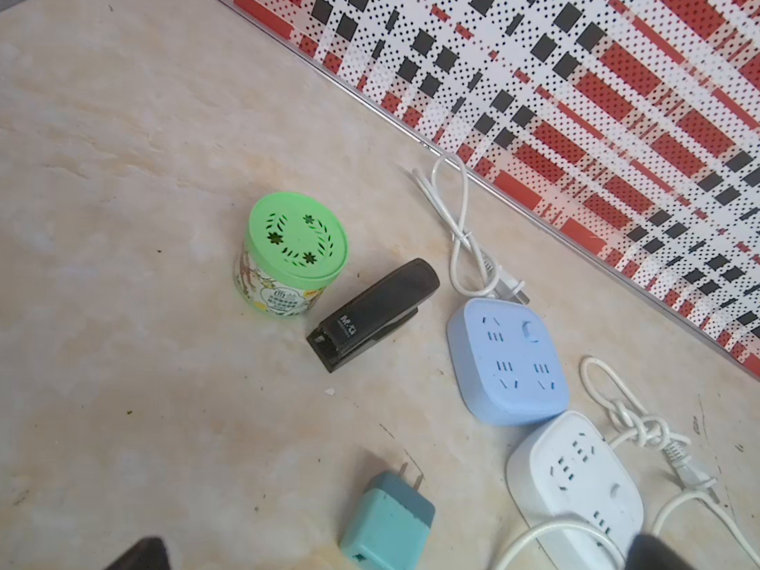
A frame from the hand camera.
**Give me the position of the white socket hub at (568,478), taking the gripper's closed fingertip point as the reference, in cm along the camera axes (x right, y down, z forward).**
(12.9, 7.4, 25.5)

